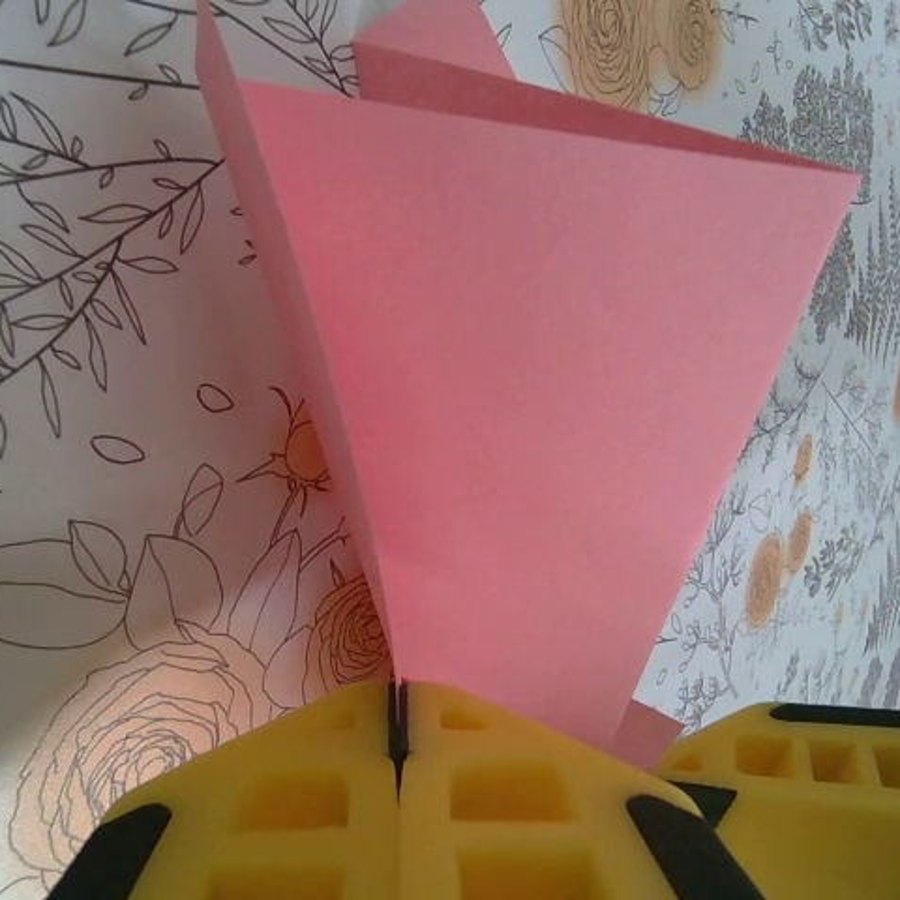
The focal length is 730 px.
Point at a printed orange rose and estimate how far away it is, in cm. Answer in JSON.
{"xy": [765, 563], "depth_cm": 28.8}
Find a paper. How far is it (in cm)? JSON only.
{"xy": [516, 370], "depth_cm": 10.3}
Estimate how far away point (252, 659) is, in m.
0.12
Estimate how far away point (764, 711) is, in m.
0.15
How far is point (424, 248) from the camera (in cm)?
9.5
